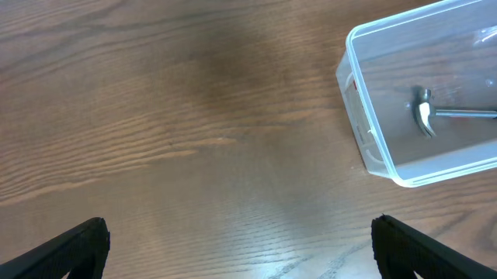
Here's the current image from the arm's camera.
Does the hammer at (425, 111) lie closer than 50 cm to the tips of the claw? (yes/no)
Yes
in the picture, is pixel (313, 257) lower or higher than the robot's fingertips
Lower
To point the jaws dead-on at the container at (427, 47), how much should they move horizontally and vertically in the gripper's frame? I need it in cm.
26.5 cm to the right / 3.2 cm up
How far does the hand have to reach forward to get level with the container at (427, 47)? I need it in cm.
32.4 cm
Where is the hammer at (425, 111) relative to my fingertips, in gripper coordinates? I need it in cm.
25.2 cm to the right / 4.8 cm down / 26.9 cm forward
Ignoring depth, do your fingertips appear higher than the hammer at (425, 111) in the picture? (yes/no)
No
